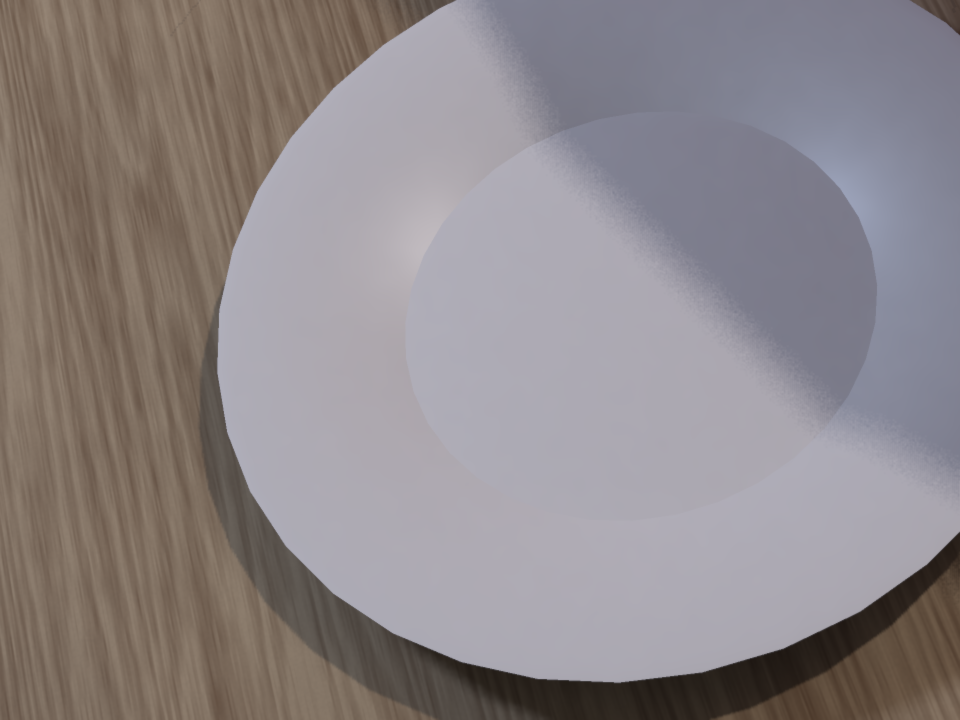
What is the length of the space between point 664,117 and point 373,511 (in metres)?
0.114

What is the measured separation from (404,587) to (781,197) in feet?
0.388

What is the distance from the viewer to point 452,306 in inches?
17.76

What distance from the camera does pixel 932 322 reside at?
16.37 inches

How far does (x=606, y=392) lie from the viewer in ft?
1.415

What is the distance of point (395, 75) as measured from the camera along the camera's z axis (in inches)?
18.65

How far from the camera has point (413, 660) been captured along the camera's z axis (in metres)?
0.416

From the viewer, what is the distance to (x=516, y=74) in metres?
0.471

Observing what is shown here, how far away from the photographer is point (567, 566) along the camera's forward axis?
1.335 feet

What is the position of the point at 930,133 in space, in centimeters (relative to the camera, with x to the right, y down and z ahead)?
(9.4, -4.7, 43.5)

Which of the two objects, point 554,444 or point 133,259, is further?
point 133,259

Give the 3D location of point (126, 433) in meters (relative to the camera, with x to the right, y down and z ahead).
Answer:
(-0.078, 0.016, 0.459)

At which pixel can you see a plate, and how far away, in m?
(611, 328), 0.439 m

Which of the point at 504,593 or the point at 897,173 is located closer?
the point at 504,593

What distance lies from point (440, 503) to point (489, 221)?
2.81 inches

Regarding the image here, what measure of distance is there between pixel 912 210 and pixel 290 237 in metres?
0.134

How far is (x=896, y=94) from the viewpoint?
1.451ft
